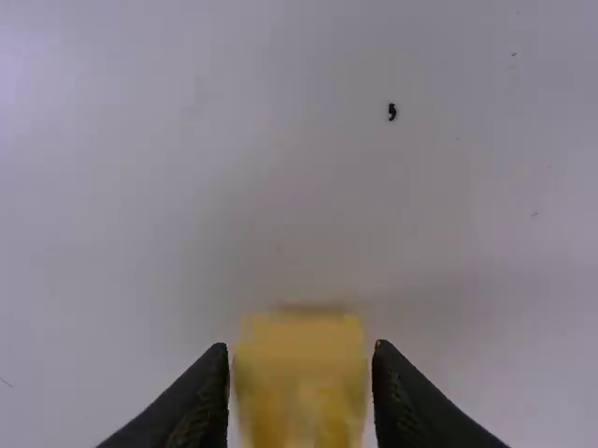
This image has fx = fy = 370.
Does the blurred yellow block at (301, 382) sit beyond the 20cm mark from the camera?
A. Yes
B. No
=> B
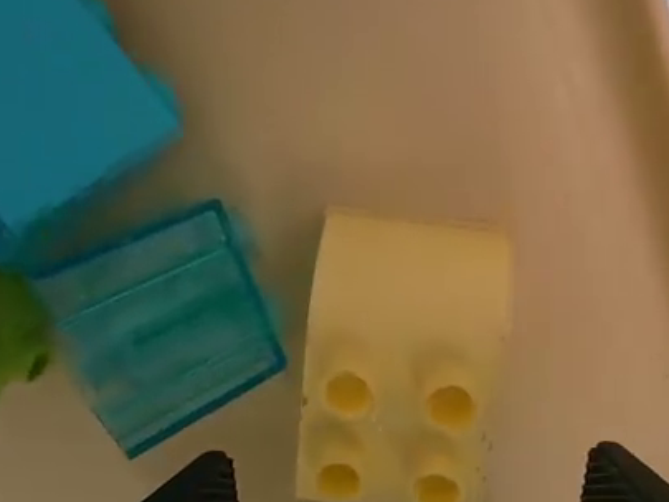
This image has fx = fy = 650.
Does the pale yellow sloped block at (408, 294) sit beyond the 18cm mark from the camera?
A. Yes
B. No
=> B
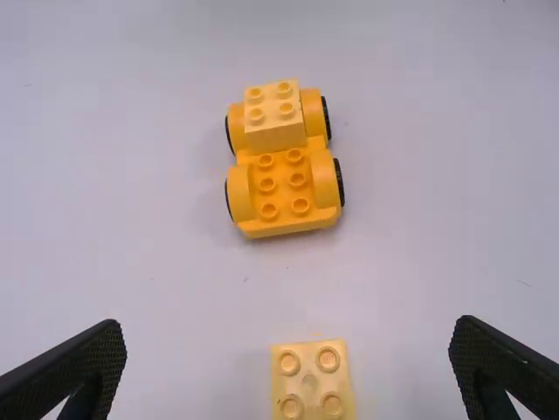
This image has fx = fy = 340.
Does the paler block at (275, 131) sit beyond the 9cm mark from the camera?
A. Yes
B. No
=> A
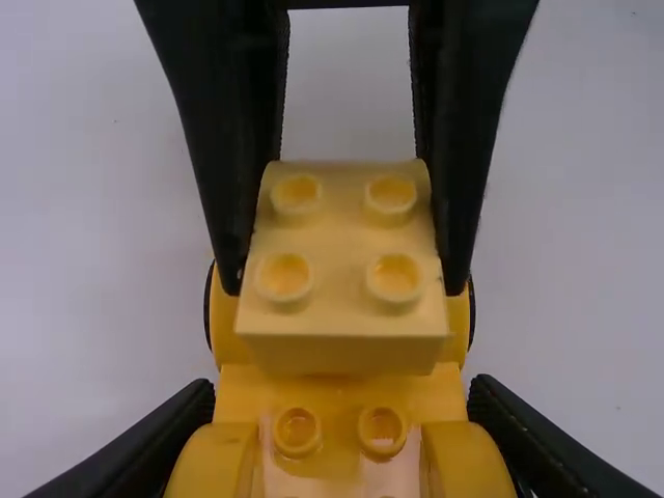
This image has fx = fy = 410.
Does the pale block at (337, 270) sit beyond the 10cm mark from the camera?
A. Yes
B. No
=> B
